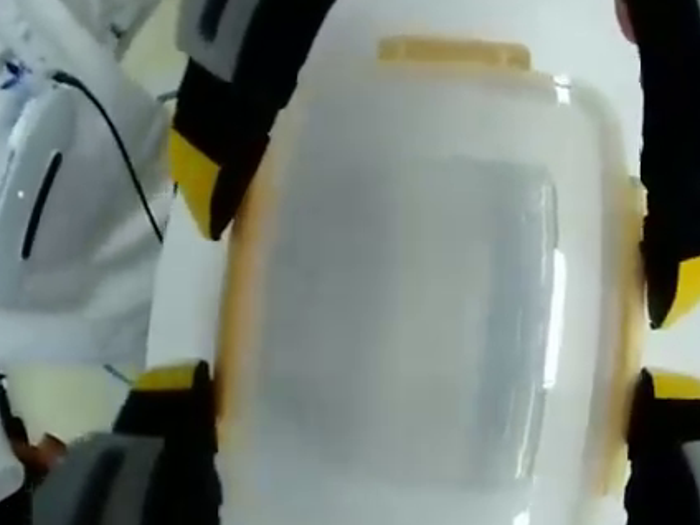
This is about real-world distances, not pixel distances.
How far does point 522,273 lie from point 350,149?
12.1 cm

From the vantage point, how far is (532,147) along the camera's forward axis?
0.563ft

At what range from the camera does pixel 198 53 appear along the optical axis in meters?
0.064

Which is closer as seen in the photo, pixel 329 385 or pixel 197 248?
pixel 329 385

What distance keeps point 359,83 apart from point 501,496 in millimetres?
266

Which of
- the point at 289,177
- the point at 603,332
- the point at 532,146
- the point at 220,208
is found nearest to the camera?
the point at 220,208

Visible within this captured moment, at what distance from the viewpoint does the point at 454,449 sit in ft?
0.519

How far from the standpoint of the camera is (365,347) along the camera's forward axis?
0.179 meters

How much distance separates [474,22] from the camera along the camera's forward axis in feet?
0.642

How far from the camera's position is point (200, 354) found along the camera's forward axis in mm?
206

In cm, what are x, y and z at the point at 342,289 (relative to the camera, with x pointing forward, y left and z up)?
(18.7, 0.4, -1.5)

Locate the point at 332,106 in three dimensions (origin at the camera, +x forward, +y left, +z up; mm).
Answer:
(210, 14, 100)

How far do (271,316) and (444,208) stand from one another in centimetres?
11.4

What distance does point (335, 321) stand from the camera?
0.609 ft

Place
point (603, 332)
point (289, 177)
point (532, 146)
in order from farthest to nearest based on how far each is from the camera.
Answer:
point (289, 177) → point (532, 146) → point (603, 332)

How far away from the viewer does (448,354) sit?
0.168 metres

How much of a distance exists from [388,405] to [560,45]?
0.260 meters

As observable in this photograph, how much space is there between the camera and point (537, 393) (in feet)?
0.498

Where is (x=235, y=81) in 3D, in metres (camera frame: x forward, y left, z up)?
(0.066, 0.027, 0.038)

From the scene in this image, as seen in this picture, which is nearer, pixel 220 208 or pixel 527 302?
pixel 220 208

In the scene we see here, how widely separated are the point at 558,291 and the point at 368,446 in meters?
0.131

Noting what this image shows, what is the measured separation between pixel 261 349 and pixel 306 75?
0.604 feet
